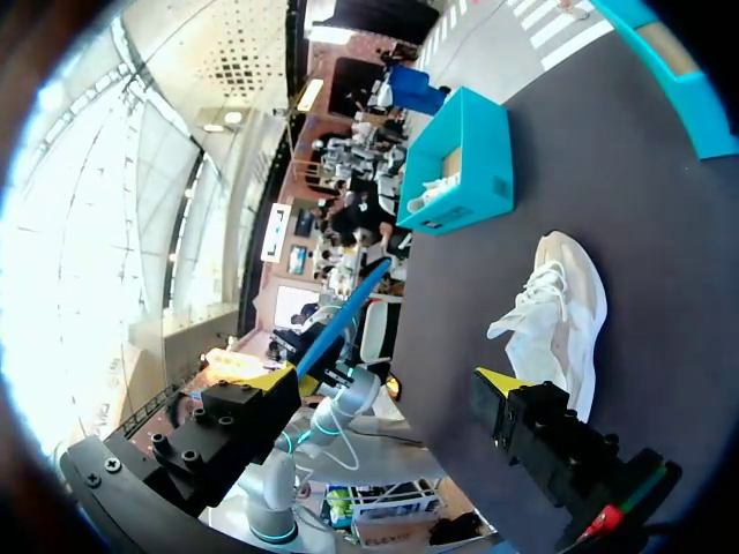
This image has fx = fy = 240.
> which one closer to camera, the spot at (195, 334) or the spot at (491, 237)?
the spot at (491, 237)
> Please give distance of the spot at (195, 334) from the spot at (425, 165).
639.2 cm
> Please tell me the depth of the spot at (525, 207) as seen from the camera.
40.7 cm
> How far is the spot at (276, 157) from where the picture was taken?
604.8 cm
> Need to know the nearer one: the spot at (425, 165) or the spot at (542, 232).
the spot at (542, 232)
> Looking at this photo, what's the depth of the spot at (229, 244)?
559.5 cm
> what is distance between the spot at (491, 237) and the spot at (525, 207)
12.0 cm
